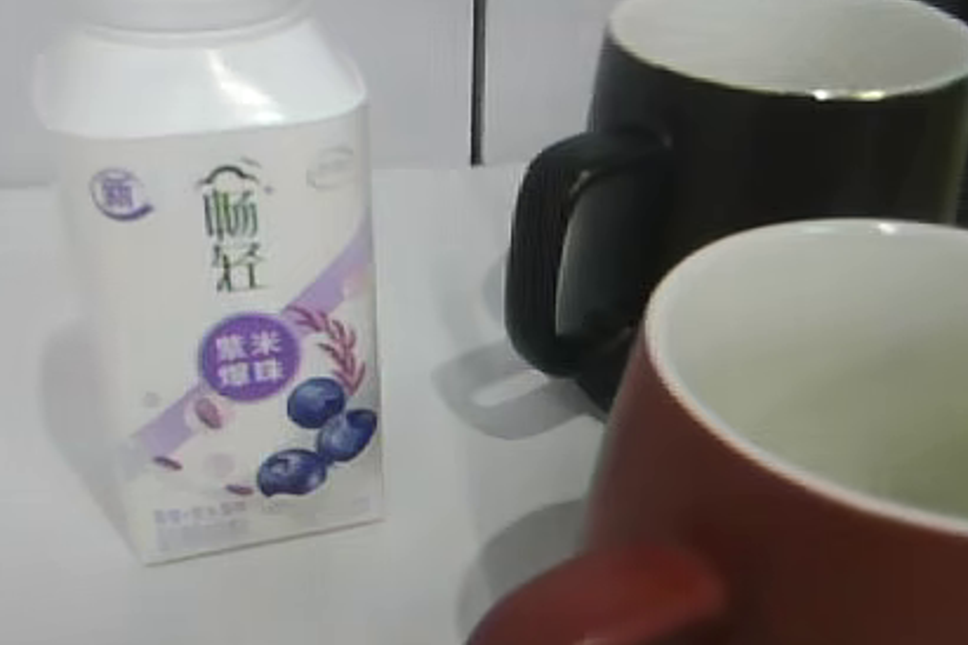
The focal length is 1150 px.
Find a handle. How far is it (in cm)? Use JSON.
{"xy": [604, 608], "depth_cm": 14.0}
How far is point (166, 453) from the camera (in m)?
0.23
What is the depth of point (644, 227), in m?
0.25
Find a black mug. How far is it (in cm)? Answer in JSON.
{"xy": [754, 102], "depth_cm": 22.9}
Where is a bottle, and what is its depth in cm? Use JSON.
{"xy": [201, 109], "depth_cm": 19.3}
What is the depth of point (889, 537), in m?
0.13
